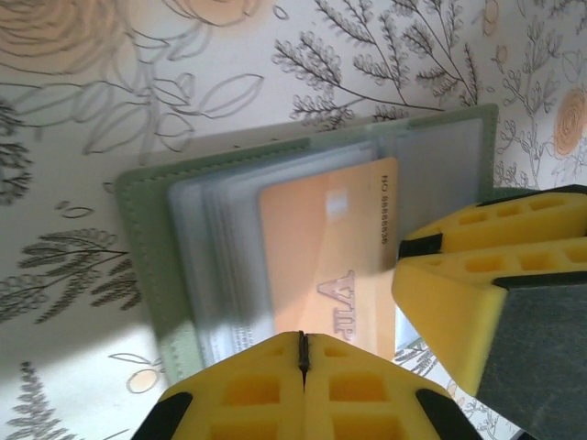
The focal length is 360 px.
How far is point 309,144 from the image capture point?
115mm

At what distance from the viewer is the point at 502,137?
0.176 m

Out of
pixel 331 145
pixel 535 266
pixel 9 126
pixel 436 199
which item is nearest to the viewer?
pixel 9 126

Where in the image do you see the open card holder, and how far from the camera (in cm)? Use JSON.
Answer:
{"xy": [138, 247], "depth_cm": 9.5}

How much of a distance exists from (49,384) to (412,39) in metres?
0.156

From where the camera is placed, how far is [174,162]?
3.73 inches

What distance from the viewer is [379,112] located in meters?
0.129

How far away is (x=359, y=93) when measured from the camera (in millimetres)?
122

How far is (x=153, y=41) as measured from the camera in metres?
0.085

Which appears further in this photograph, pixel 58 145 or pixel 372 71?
pixel 372 71

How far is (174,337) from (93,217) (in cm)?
4.3

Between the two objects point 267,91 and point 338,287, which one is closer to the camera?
point 267,91

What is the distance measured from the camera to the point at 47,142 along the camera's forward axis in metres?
0.079

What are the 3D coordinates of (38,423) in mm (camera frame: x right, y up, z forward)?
(-67, -53, 93)

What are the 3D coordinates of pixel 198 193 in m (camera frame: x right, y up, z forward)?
(-0.026, 0.007, 0.096)

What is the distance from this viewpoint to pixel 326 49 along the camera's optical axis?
111 mm

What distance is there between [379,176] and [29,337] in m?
0.112

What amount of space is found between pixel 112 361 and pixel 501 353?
0.105 meters
